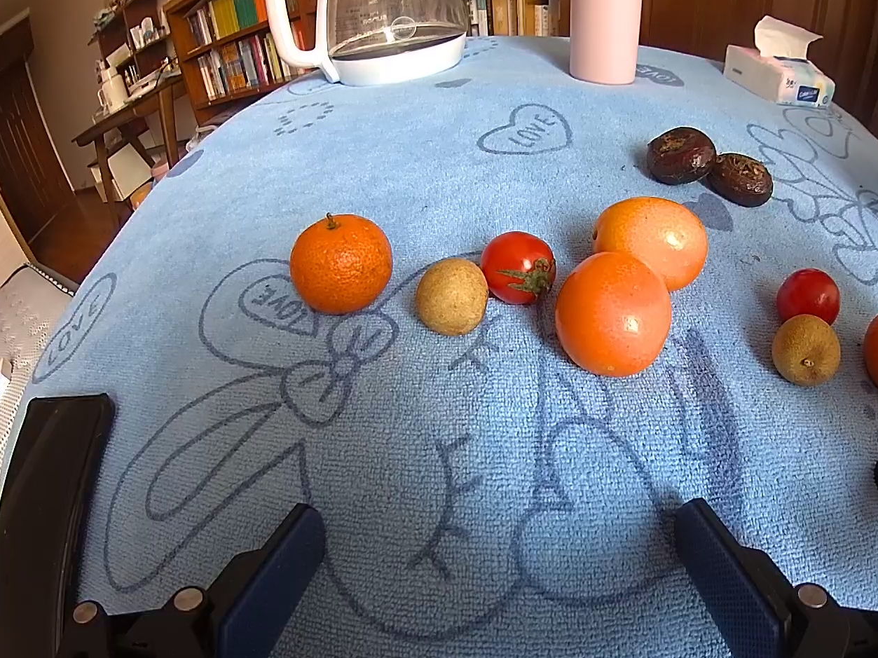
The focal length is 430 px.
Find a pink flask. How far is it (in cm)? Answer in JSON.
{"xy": [602, 39], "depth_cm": 28.3}
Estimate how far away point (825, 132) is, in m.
0.289
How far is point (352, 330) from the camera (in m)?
0.151
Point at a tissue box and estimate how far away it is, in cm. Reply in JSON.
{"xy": [777, 80], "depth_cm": 30.7}
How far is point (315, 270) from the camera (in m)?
0.137
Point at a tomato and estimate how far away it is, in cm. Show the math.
Position in the image: (516, 263)
Opposite edges: (487, 280), (552, 253)
Apparent size = √((552 − 487)² + (280 − 253)²) = 70 px
Real size ≈ 2.5 cm
Depth = focal length × real size ÷ apparent size = 430 × 2.5 ÷ 70 = 15.4 cm
